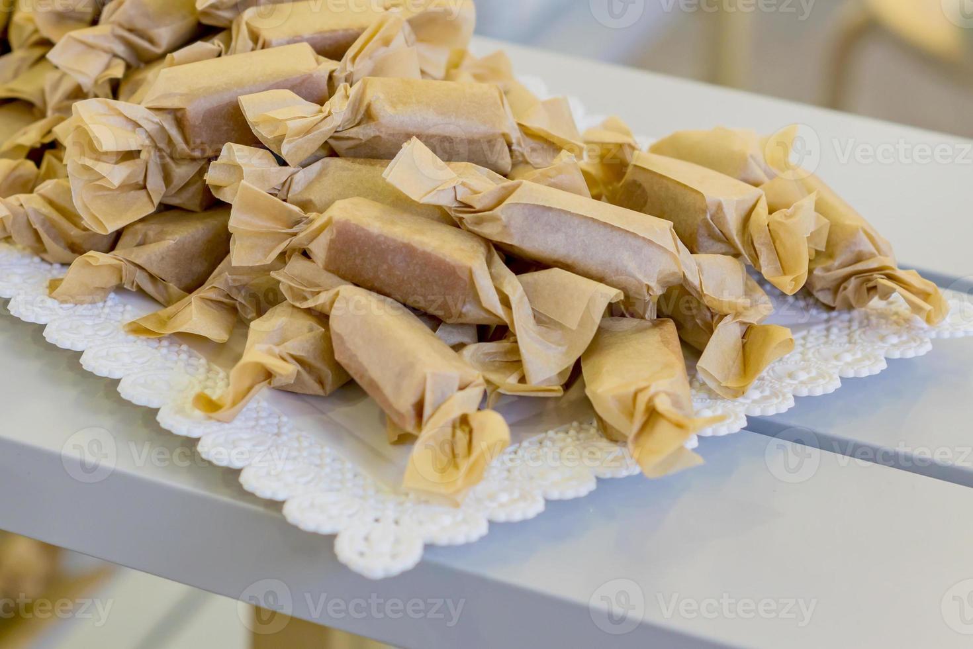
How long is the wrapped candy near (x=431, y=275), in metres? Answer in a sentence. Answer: The estimated length of the wrapped candy near (x=431, y=275) is 0.085 metres.
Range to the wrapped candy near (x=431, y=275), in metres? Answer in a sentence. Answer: Measured from the camera, the wrapped candy near (x=431, y=275) is 0.329 metres away.
